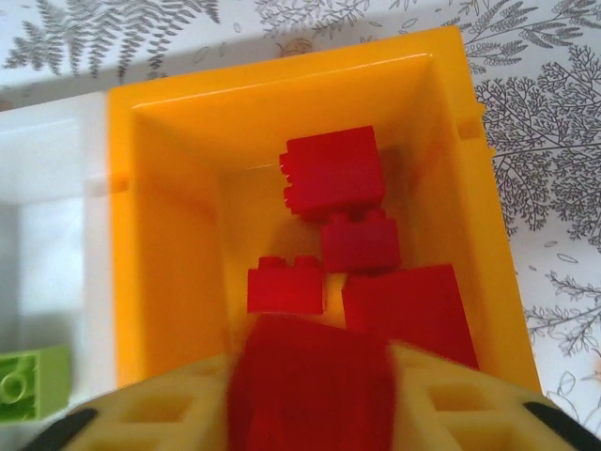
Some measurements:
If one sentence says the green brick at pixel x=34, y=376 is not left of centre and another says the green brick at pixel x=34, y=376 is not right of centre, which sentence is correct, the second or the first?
The second.
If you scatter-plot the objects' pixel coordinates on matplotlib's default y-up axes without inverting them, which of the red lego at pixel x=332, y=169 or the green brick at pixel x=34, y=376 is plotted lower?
The red lego.
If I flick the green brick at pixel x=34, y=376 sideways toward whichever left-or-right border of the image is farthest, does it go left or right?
Right.
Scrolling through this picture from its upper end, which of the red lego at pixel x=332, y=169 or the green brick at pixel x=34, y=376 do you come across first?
The red lego.
